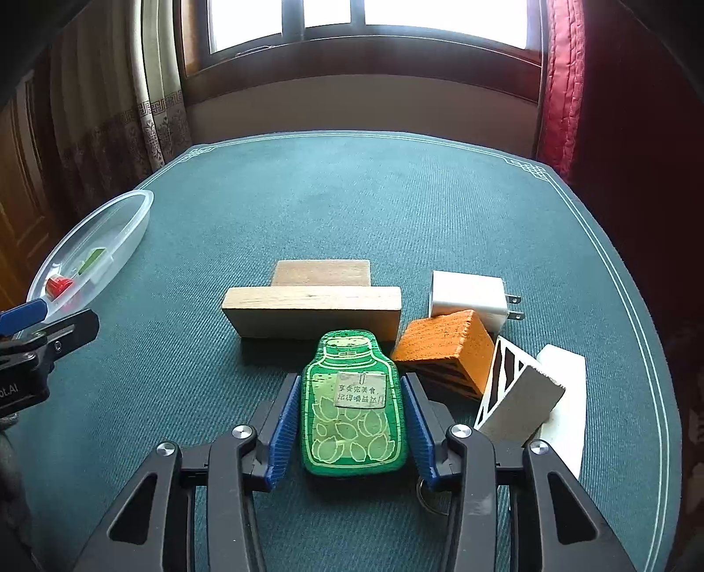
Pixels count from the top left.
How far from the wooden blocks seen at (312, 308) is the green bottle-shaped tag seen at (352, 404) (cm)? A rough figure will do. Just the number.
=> 5
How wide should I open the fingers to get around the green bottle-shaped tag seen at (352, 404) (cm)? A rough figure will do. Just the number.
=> 4
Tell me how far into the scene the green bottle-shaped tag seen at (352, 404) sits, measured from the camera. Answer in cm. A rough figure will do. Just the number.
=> 10
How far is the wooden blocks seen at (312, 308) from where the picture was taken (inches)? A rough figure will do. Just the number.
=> 5
